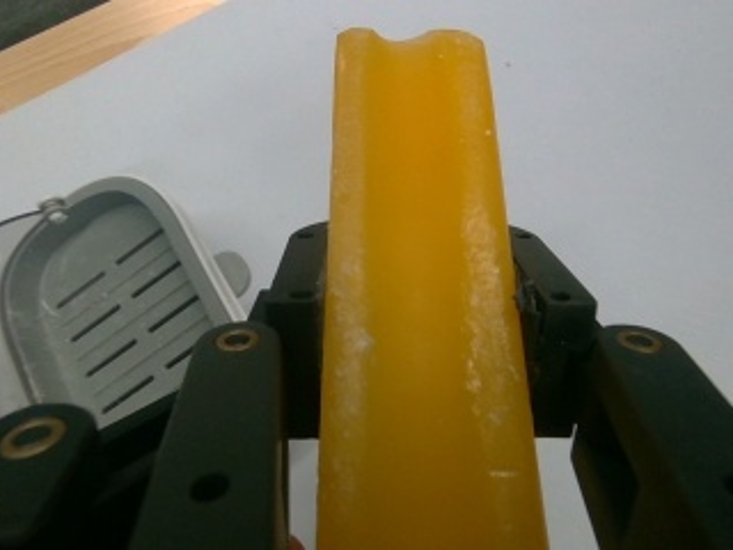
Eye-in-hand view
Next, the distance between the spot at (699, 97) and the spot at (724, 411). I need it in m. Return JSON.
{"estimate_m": 0.276}
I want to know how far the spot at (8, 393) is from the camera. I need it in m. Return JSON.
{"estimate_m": 0.174}
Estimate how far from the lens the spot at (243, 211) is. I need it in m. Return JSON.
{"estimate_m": 0.247}
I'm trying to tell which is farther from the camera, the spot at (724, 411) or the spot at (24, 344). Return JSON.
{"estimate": "spot at (24, 344)"}
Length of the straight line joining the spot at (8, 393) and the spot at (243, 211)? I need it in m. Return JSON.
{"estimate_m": 0.121}
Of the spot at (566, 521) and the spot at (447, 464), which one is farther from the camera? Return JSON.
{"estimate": "spot at (566, 521)"}
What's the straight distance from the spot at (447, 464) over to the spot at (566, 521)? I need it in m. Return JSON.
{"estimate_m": 0.168}
